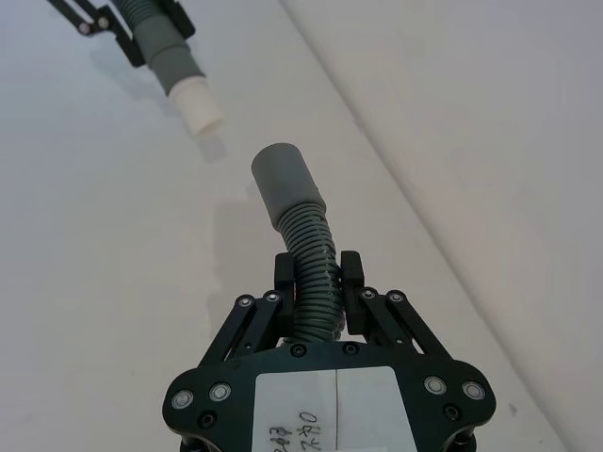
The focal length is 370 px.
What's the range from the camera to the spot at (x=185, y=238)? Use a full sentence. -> In this image, the depth of the spot at (x=185, y=238) is roughly 0.261 metres.
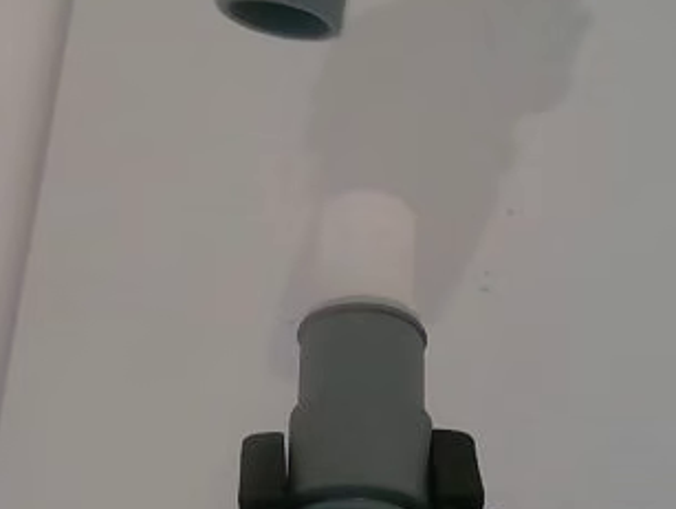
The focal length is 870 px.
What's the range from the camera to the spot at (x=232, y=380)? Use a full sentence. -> In this image, the depth of the spot at (x=232, y=380) is roughly 0.269 metres.
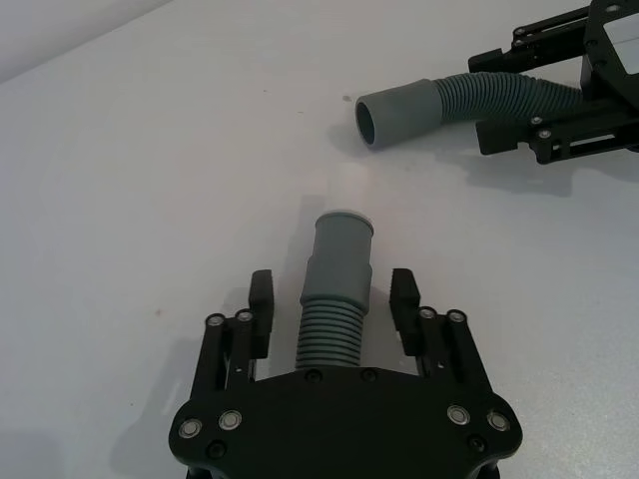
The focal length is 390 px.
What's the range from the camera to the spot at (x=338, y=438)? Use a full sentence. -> In this image, the depth of the spot at (x=338, y=438) is roughly 0.083 metres.
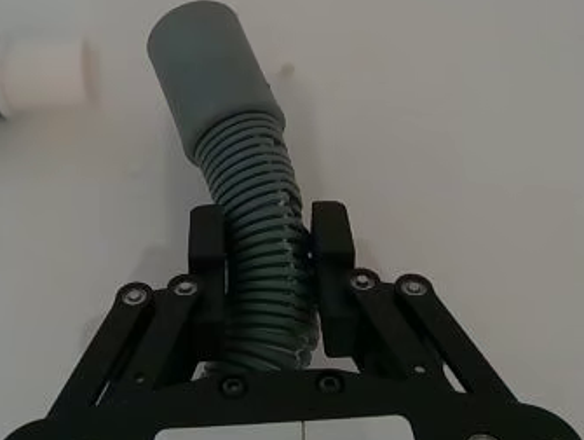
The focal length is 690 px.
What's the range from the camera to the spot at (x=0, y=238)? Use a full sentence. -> In this image, the depth of the spot at (x=0, y=238) is roughly 0.163 metres.
